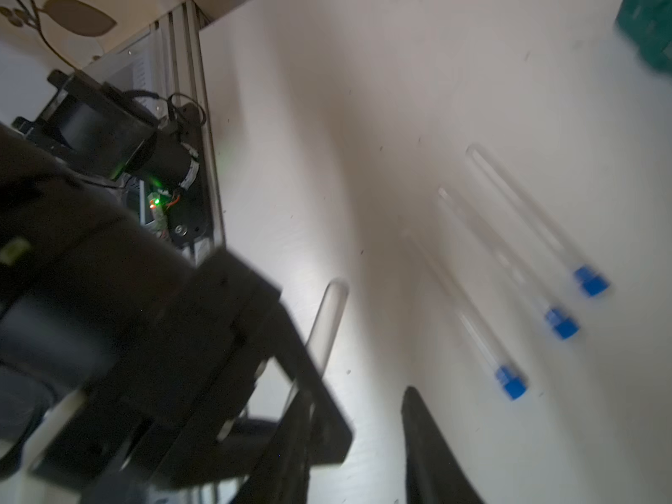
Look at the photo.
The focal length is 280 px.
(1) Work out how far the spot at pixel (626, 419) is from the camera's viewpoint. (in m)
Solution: 0.197
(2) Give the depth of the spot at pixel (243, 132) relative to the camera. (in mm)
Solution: 371
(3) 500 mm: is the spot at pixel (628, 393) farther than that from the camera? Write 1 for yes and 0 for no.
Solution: 0
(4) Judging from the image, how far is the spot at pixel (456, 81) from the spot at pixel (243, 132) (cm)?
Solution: 26.1
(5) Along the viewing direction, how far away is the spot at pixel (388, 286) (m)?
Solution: 0.272
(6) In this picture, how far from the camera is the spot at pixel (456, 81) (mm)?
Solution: 287
